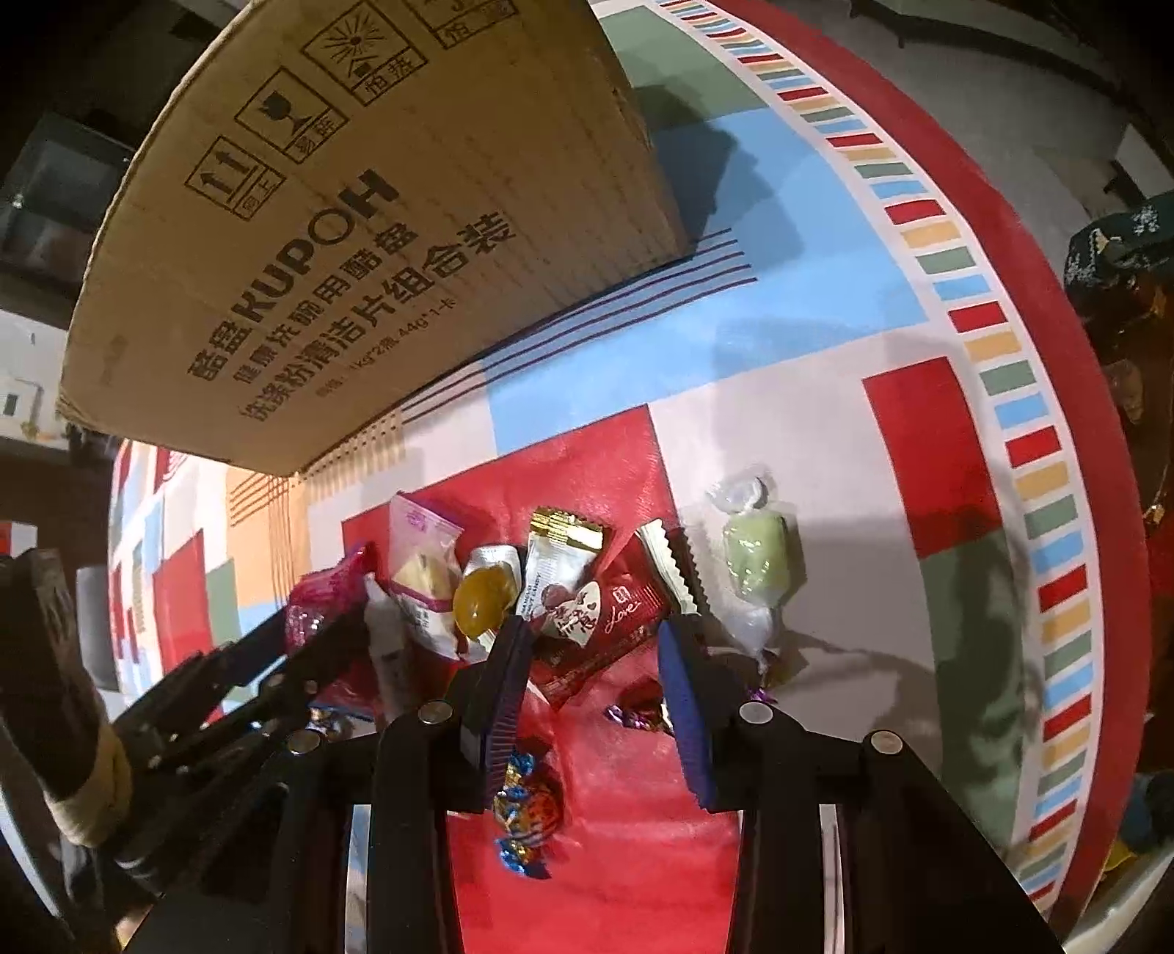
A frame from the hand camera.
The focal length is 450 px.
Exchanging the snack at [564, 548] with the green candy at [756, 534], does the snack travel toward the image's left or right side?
Right.
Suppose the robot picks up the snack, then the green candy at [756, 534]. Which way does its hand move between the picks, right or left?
Right.
